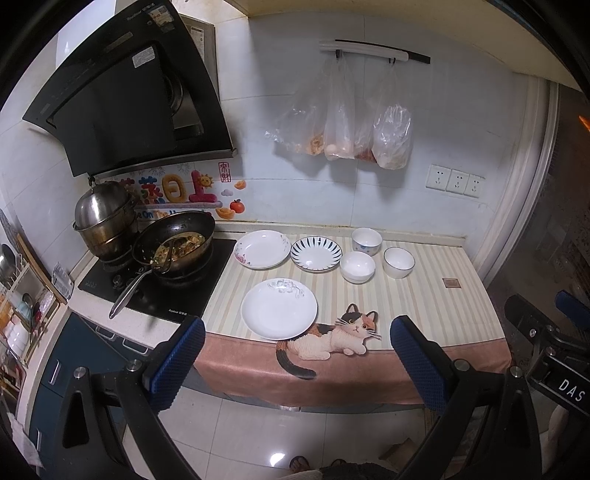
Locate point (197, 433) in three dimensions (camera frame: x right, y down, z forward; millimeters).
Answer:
(-572, 1055, 890)

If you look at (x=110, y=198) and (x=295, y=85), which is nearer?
(x=295, y=85)

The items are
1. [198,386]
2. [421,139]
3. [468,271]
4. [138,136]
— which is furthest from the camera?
[198,386]

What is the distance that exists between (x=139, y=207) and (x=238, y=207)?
57.6cm

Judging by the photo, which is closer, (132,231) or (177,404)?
(132,231)

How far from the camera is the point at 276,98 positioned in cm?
60.4

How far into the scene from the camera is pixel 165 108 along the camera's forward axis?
42.3 cm

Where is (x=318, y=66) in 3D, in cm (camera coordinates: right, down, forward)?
(6.8, -55.9, 51.8)

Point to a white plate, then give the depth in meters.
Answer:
(279, 308), 0.670 meters

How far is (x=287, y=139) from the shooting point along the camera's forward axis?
2.066ft

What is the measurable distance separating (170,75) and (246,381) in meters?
0.89

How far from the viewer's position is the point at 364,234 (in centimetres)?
87.0

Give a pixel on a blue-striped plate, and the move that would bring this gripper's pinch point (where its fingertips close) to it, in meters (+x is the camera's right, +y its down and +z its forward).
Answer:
(315, 254), offset (0.075, -0.021, 0.725)

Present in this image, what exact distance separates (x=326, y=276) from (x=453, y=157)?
0.65 m

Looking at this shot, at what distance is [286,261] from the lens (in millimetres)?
826

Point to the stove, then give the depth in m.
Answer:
(207, 292), 0.710 m

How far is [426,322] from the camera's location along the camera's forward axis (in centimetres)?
60.6

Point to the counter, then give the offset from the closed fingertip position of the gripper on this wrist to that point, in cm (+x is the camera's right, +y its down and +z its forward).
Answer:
(424, 295), offset (44.6, 12.2, 55.4)

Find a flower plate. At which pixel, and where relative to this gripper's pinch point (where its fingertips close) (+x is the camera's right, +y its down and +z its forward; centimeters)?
(263, 254), offset (-12.6, -2.1, 72.9)

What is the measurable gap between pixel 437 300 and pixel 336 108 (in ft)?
2.29

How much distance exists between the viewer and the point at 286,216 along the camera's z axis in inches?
35.95

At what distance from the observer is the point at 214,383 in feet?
1.97
